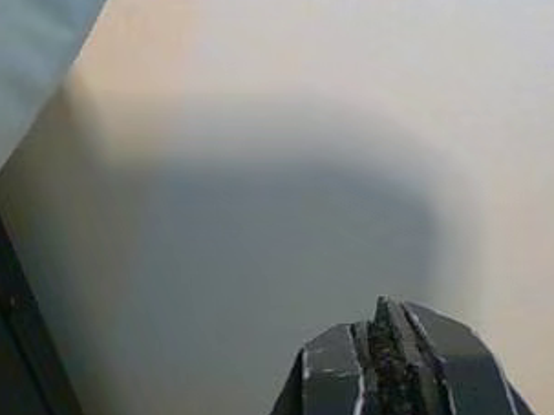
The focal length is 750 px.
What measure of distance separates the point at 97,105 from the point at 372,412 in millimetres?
343

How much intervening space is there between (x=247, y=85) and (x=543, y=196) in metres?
0.179

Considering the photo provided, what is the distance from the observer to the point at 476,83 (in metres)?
0.378

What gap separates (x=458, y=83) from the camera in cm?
37.8

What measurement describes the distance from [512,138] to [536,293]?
0.118 meters

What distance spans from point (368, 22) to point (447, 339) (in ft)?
0.977

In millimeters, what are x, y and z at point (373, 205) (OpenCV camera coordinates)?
(56, -1, 423)

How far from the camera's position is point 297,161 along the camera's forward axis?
40.8cm

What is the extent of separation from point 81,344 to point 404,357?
0.461 meters

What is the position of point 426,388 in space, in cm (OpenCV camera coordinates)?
(1.5, 1.8, 7.4)

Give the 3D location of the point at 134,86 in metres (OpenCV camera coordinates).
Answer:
(-0.072, -0.061, 0.384)

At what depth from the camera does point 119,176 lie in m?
0.419

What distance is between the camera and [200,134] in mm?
400

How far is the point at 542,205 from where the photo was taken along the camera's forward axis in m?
0.421

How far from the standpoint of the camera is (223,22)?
362 millimetres

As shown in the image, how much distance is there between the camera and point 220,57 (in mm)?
374

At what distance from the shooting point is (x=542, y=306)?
18.41 inches
